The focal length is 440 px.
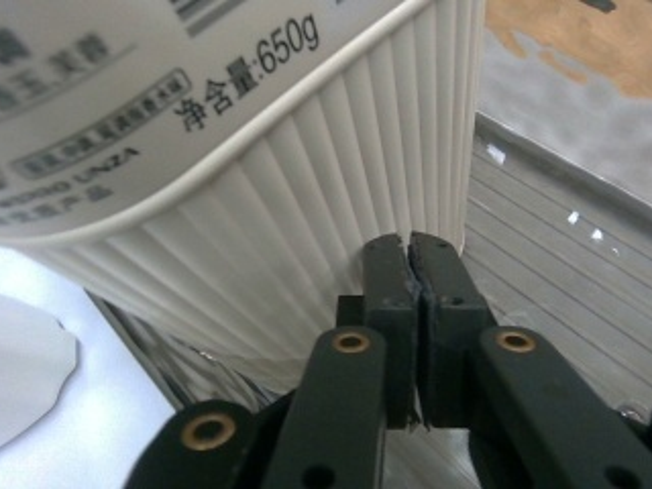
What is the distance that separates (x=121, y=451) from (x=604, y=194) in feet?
0.670

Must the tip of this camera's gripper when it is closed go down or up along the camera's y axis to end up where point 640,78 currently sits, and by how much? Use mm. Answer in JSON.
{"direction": "up", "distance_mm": 58}

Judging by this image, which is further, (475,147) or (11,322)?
(475,147)

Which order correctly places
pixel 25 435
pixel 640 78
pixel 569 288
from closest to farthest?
pixel 640 78
pixel 569 288
pixel 25 435

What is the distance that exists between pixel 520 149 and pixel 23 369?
20.6cm

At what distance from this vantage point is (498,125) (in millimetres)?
189

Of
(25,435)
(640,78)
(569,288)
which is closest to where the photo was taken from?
(640,78)

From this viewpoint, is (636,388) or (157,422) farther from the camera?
(157,422)

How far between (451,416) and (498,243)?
0.104 meters

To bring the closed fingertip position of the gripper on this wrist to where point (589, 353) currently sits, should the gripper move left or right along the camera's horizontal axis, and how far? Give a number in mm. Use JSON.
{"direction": "right", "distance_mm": 69}

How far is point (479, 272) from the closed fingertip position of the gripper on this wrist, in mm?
64

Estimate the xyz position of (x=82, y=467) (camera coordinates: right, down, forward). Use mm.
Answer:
(-86, 79, 164)

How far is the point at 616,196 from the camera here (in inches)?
6.41

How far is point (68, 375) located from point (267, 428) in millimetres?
151

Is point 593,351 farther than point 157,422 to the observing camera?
No

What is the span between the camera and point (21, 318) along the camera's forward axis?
166 mm

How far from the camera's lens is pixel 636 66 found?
126 millimetres

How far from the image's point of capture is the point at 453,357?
0.076 metres

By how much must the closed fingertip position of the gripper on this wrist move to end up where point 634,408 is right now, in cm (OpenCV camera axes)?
(7.8, 4.5, 1.9)

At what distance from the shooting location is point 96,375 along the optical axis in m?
0.180

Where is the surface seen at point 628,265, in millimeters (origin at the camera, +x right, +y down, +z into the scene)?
(110, 8, 150)

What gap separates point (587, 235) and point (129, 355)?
0.183 metres

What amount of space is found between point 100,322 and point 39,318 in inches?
0.86

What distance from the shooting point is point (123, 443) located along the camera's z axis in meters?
0.165

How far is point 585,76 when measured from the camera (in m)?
0.143

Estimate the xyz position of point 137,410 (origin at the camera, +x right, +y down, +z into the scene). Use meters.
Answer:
(-0.069, 0.061, 0.169)

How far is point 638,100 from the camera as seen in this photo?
0.439ft
